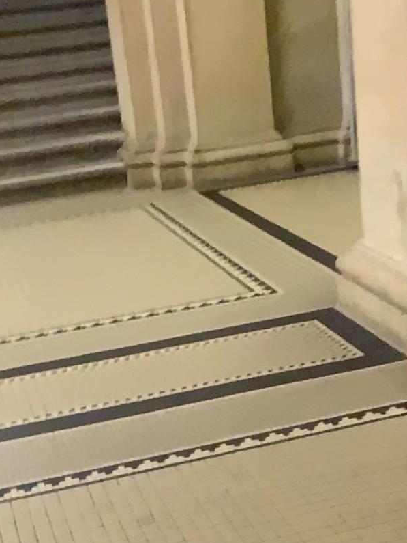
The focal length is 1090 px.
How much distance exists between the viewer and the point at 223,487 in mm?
2986

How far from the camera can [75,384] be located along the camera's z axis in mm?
3854

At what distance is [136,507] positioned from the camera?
2926mm

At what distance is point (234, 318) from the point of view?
4.36m

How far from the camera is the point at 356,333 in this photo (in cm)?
402
